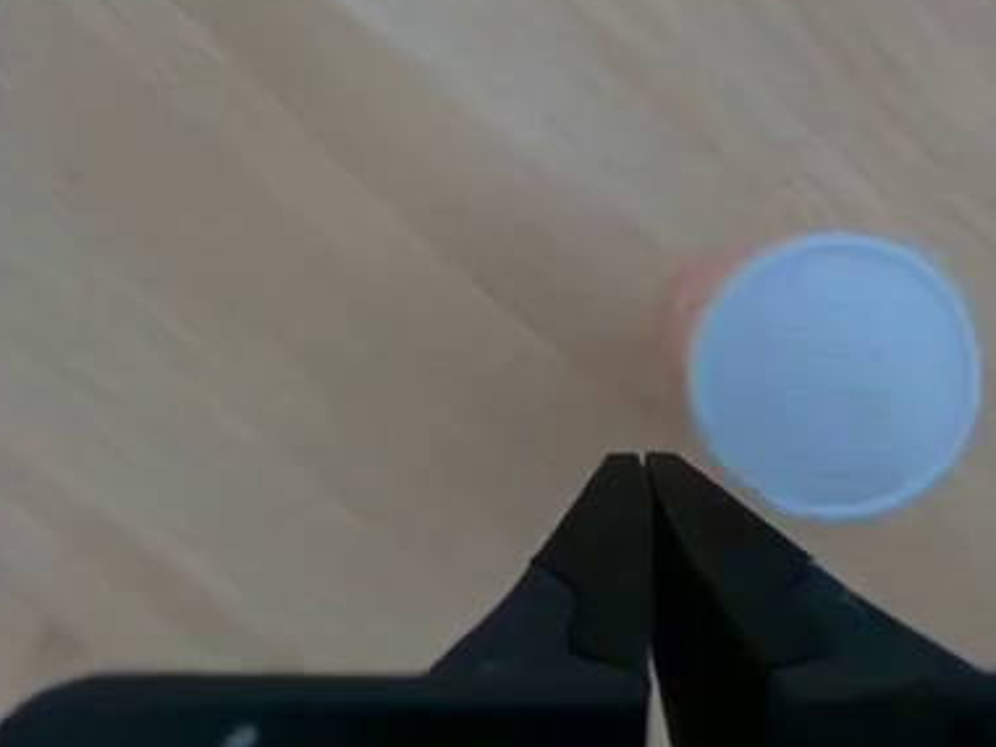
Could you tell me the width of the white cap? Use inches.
1.0 inches

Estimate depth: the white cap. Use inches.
Depth: 3.0 inches.

